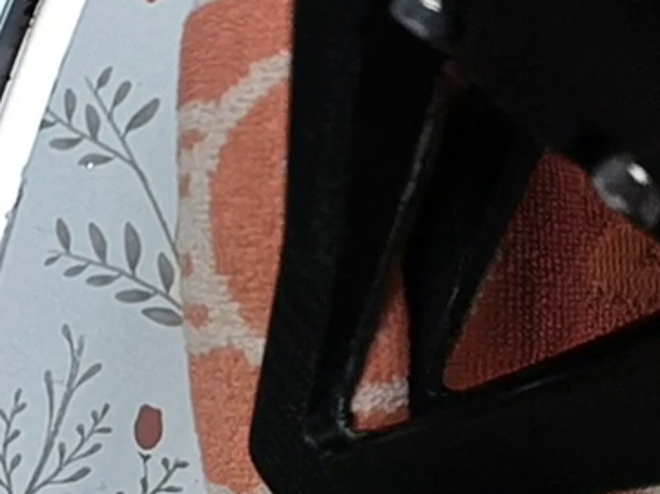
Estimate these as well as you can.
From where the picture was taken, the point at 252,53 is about 3.3 inches away.
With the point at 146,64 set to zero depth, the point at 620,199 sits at -2.9 inches.
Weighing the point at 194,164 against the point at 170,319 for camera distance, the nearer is the point at 194,164.
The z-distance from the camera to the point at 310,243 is 2.6 inches.
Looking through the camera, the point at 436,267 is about 3.1 inches away.
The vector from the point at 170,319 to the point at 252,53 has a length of 2.1 inches.
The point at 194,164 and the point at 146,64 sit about 1.6 inches from each other.
